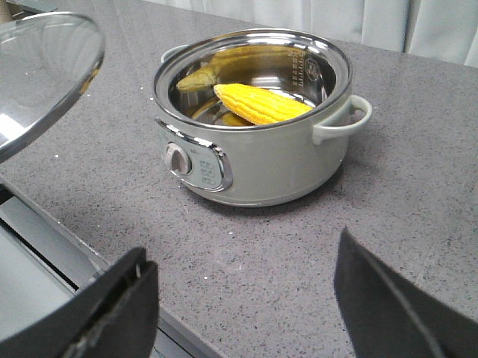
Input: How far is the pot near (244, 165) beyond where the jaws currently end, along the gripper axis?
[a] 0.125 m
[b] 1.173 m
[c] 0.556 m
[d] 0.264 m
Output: [d]
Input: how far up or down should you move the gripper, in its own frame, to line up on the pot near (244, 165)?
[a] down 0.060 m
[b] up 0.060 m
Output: [a]
